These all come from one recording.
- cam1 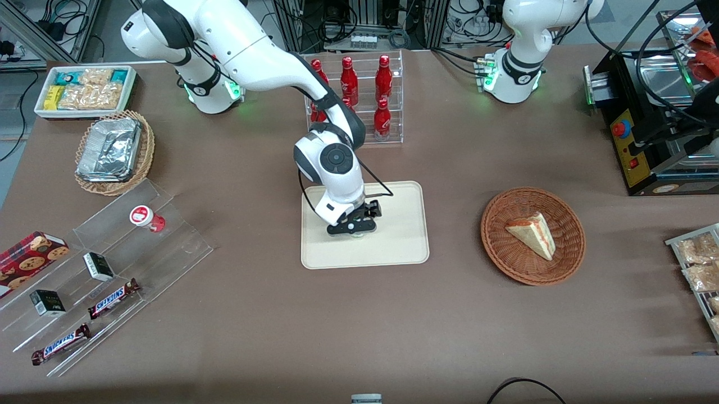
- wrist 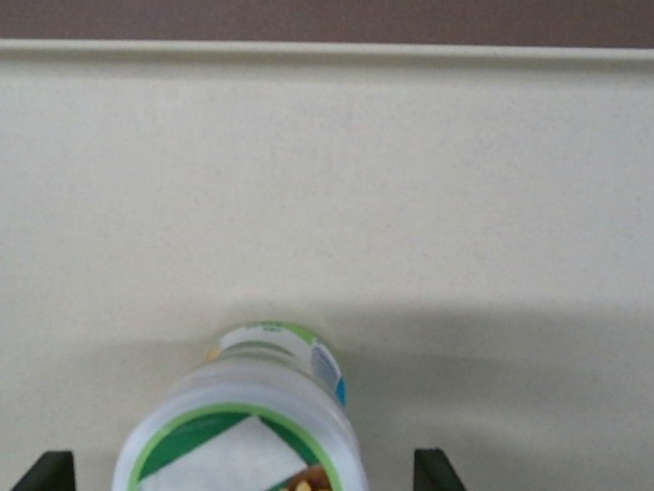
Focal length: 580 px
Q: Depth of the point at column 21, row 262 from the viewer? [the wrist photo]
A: 0.199m
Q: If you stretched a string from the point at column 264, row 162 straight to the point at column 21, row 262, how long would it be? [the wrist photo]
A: 0.094m
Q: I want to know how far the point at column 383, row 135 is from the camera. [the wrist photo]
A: 0.199m
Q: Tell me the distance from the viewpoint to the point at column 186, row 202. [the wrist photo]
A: 0.199m
